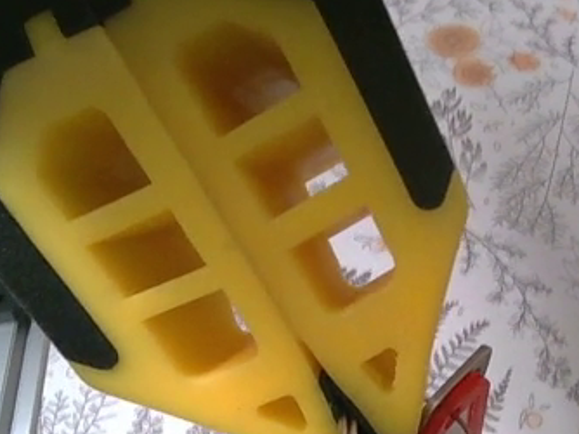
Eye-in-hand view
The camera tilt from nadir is 41°.
